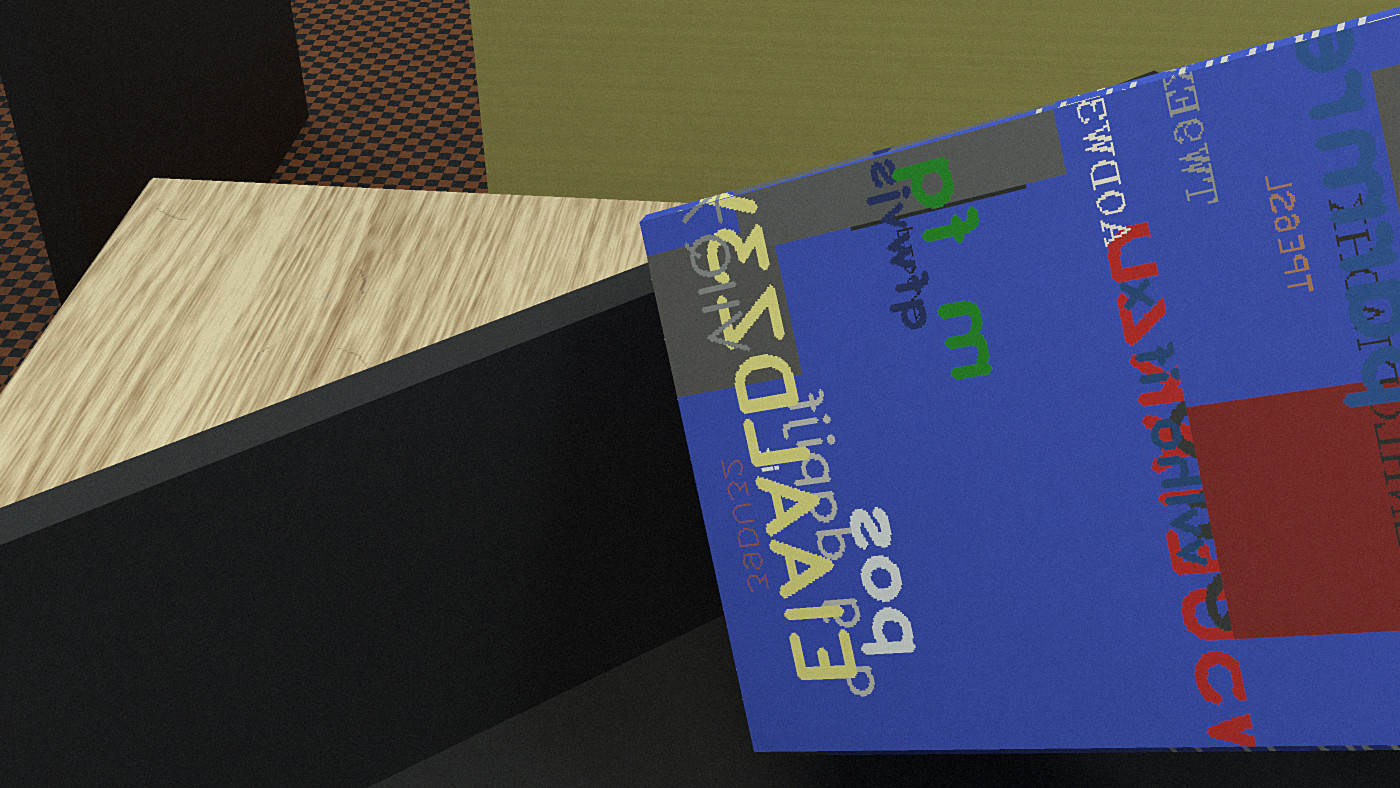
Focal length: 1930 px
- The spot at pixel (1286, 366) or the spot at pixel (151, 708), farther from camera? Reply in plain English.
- For the spot at pixel (1286, 366) versus the spot at pixel (151, 708), the deeper object is the spot at pixel (151, 708).
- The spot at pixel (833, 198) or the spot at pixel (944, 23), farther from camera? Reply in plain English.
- For the spot at pixel (833, 198) versus the spot at pixel (944, 23), the deeper object is the spot at pixel (944, 23).
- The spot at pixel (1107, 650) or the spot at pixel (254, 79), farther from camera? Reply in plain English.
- For the spot at pixel (1107, 650) versus the spot at pixel (254, 79), the deeper object is the spot at pixel (254, 79).
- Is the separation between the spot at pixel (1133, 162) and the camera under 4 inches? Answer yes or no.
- No
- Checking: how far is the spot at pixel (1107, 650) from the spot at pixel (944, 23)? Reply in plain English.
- The estimated distance from the spot at pixel (944, 23) to the spot at pixel (1107, 650) is 23.8 inches.
